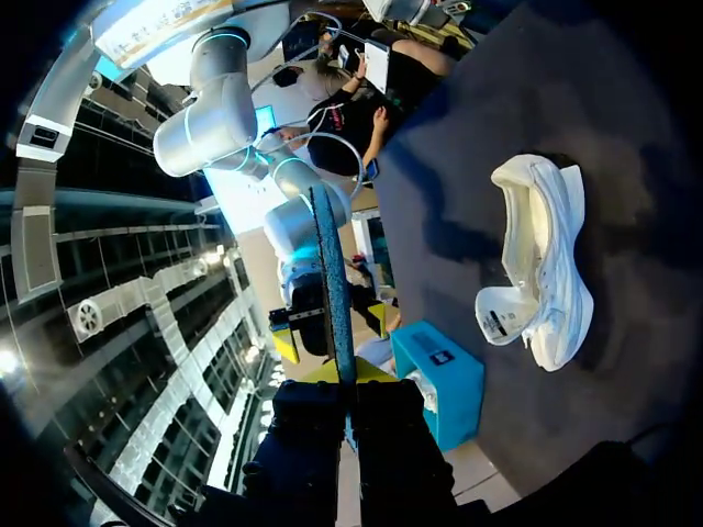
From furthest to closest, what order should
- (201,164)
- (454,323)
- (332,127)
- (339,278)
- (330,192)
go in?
1. (332,127)
2. (454,323)
3. (330,192)
4. (201,164)
5. (339,278)

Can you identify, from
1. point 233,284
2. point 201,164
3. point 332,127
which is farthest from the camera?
point 233,284

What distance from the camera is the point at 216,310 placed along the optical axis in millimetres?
5828

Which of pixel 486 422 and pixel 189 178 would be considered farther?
pixel 189 178

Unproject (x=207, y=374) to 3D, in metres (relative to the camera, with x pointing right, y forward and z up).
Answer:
(-3.219, 4.131, -2.402)

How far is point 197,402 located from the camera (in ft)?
11.312

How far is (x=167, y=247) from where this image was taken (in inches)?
167.89

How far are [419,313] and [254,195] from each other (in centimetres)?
160.5

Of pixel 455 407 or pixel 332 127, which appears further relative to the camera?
pixel 332 127

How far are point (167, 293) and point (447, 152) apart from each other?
17.596 feet

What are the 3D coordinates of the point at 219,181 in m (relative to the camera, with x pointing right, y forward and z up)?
(-1.034, 1.543, 0.690)

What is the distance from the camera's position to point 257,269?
237.6 centimetres

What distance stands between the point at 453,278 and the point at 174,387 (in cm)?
472.1

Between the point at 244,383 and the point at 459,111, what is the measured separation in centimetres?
723.6

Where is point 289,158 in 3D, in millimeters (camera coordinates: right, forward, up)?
(-151, 525, 277)

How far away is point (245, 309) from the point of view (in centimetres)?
665.7

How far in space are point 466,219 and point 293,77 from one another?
200.4 cm

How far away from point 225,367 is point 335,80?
6.279 m

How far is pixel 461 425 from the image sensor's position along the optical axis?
474 millimetres

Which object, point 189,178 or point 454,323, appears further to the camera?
point 189,178

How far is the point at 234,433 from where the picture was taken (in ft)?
13.500

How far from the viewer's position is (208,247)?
19.479 ft

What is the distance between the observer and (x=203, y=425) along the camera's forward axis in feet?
11.016
